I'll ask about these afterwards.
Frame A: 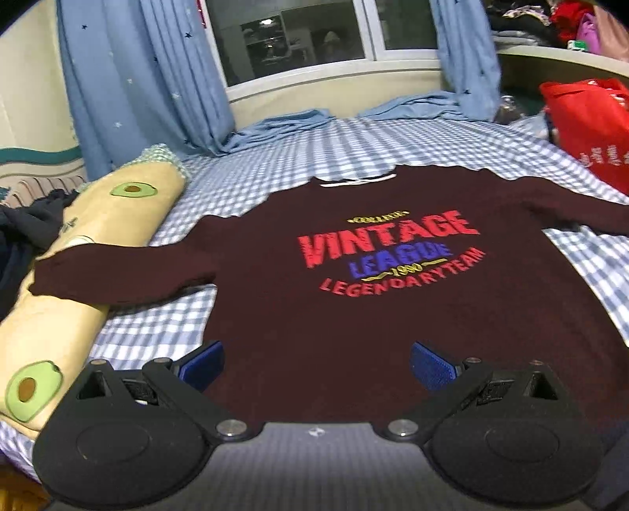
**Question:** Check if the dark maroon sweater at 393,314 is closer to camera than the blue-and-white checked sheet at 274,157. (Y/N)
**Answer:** Y.

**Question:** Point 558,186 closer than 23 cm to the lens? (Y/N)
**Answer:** N.

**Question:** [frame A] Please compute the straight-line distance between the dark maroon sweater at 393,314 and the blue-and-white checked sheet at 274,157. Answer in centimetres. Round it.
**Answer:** Approximately 84 cm.

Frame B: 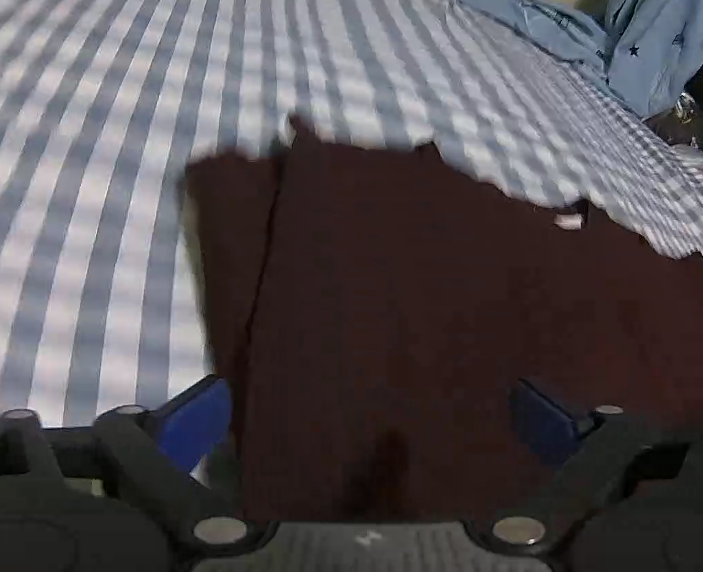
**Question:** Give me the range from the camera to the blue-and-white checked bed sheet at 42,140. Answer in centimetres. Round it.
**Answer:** Approximately 26 cm.

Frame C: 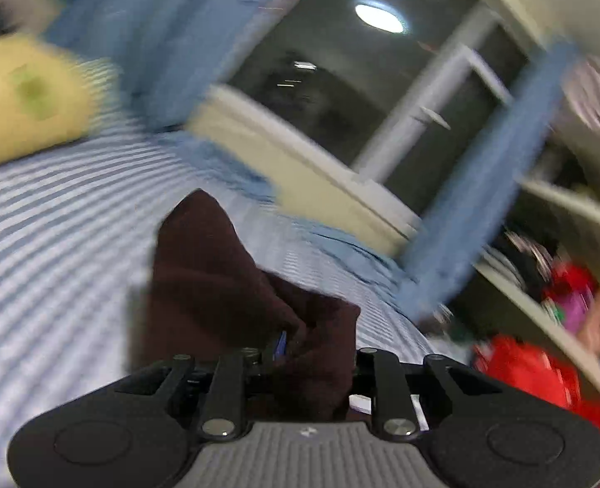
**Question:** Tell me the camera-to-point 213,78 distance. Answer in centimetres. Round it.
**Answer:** Approximately 105 cm.

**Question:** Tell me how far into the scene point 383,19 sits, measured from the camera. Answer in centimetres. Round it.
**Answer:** Approximately 121 cm.

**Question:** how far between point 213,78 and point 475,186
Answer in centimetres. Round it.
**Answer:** Approximately 119 cm.

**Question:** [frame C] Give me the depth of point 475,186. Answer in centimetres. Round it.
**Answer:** Approximately 120 cm.

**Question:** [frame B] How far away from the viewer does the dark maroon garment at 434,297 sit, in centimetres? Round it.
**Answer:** Approximately 31 cm.

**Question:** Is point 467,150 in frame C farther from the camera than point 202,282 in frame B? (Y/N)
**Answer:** Y.

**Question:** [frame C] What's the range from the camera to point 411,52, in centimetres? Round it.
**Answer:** Approximately 127 cm.

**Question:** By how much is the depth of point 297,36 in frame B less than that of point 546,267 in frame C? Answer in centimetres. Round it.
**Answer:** 47 cm.

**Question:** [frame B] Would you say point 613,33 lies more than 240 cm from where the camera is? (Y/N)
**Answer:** N.

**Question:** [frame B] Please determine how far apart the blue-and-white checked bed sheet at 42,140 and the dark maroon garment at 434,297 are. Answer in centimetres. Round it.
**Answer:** Approximately 27 cm.

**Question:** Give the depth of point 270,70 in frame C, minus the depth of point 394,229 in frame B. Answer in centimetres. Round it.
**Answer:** 93 cm.

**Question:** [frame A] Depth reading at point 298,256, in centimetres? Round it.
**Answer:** Approximately 46 cm.

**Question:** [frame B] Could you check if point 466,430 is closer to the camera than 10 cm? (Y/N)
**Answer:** N.

